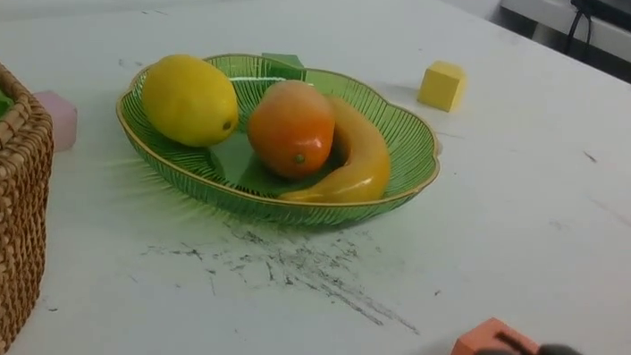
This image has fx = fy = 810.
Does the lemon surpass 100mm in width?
No

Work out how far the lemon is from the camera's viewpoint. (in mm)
I'd estimate 596mm.

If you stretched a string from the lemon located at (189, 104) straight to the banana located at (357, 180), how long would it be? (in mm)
Roughly 135mm.

